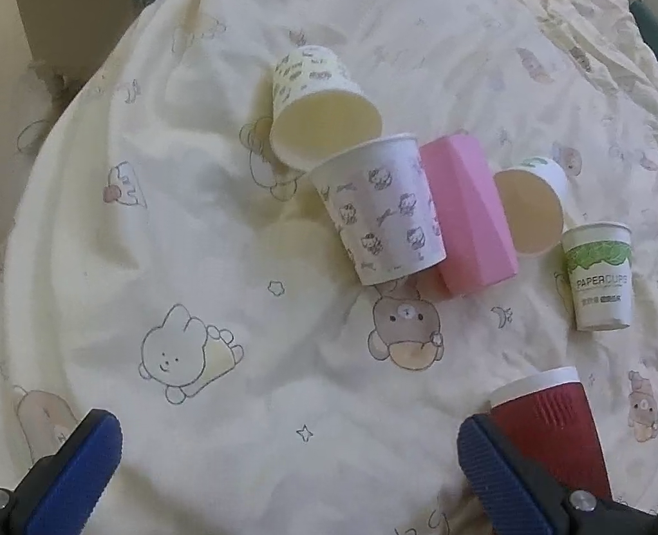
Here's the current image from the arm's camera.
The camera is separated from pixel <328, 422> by 20 cm.
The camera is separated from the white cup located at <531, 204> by 26 cm.
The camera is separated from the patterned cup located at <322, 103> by 22 cm.
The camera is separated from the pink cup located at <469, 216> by 23 cm.
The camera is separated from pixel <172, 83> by 22 cm.
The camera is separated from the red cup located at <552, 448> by 17 cm.
